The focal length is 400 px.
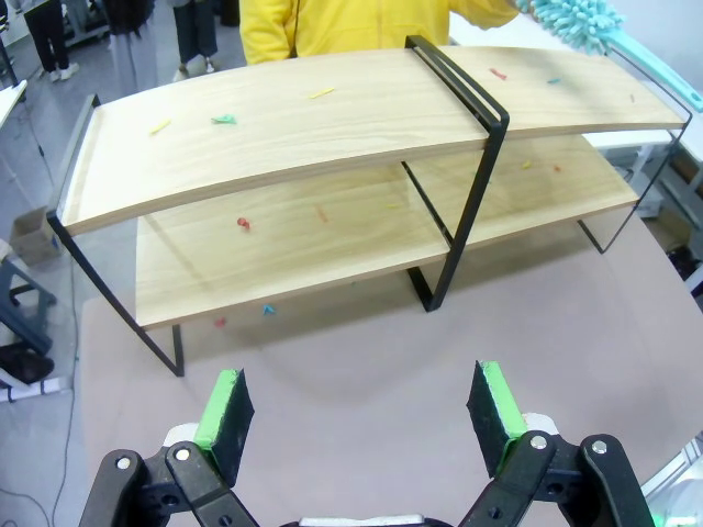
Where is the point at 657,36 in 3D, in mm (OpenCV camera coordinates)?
(1578, -1200, 1346)

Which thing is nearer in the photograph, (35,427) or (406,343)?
(406,343)

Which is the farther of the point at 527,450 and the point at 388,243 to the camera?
the point at 388,243

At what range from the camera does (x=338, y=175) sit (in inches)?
22.46

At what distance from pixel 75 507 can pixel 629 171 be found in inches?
93.79

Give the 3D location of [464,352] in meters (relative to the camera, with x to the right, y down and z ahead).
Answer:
(0.173, 0.128, 0.587)

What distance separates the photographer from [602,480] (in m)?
0.070

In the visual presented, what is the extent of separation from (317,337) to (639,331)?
594mm

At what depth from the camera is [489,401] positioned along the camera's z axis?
11.1cm

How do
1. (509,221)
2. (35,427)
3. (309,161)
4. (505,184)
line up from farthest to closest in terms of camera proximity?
(35,427), (505,184), (509,221), (309,161)

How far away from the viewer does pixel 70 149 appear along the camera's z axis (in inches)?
12.18

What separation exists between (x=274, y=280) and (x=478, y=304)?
13.74 inches

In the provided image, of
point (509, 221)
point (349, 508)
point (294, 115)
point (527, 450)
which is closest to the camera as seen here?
point (527, 450)

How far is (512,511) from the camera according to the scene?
0.068 m

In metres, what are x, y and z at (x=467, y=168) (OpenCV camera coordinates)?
(0.179, -0.156, 0.587)

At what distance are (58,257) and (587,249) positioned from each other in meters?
2.020

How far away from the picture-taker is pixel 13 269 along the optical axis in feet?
3.728

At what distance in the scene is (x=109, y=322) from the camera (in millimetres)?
595

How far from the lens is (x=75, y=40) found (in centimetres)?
285.0

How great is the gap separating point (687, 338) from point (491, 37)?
1.225 m

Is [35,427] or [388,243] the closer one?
[388,243]

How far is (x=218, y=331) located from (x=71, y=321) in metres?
1.205

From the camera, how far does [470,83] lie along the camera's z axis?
1.215ft
